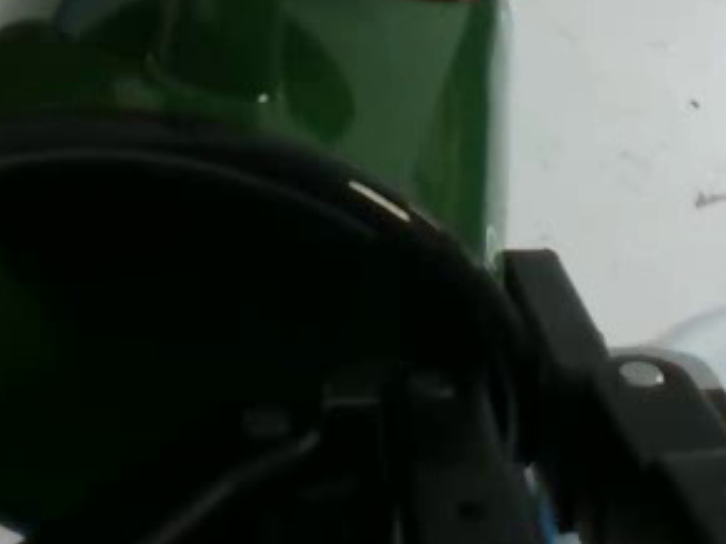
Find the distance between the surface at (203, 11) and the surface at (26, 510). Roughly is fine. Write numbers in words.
Nine centimetres.
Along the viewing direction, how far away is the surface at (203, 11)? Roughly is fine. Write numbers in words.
Fifteen centimetres.
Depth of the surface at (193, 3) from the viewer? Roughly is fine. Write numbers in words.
Fifteen centimetres.
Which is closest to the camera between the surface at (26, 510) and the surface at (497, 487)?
The surface at (497, 487).
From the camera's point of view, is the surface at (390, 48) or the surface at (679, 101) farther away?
The surface at (679, 101).
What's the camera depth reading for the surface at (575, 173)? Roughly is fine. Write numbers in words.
Forty-one centimetres.
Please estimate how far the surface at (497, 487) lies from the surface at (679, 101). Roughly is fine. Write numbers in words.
Thirty-three centimetres.
